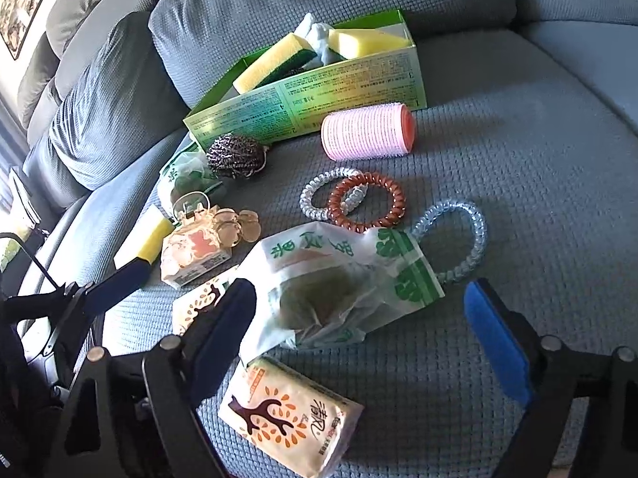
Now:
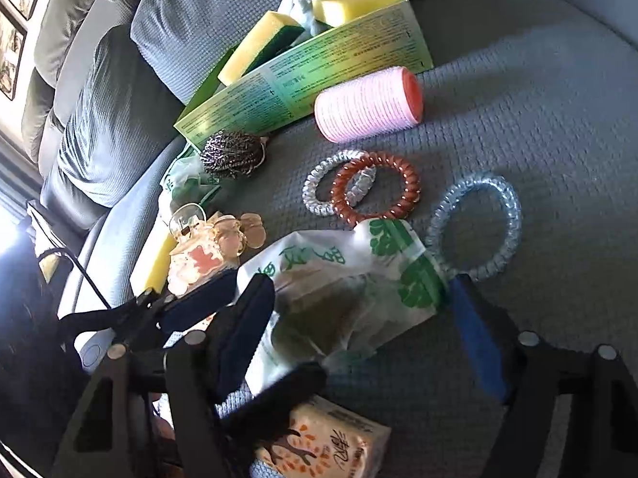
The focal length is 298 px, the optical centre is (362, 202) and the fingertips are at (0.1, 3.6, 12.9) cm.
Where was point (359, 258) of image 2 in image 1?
[365, 255]
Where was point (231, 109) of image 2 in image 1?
[241, 116]
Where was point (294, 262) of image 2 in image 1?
[312, 244]
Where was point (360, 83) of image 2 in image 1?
[364, 111]
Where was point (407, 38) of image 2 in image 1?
[408, 79]
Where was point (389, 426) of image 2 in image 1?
[363, 404]
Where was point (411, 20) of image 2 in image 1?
[415, 64]
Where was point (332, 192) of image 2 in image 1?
[330, 201]
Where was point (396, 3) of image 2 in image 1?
[404, 47]
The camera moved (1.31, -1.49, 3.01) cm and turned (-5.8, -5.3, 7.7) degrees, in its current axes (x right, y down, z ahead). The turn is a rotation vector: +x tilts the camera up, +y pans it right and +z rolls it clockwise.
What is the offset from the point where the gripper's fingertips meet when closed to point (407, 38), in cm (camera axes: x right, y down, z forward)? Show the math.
In image 1: (408, 79)
Lens distortion: too large to triangulate
Depth by eye ≈ 21.2 cm
Right of the camera ≈ 3.6 cm
Down from the camera ≈ -13.2 cm
From the fingertips = (right, down, depth) - fingertips = (3.6, -13.2, 21.2) - (0.1, 3.6, 12.9) = (3.5, -16.8, 8.3) cm
If I closed now, would that point be between the fingertips? no
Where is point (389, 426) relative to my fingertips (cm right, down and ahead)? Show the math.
In image 1: (363, 404)
Lens distortion: too large to triangulate
Depth by eye ≈ 11.2 cm
Right of the camera ≈ 1.3 cm
Down from the camera ≈ 10.6 cm
From the fingertips = (right, down, depth) - fingertips = (1.3, 10.6, 11.2) - (0.1, 3.6, 12.9) = (1.2, 7.0, -1.7) cm
If I closed now, would that point be between the fingertips? no
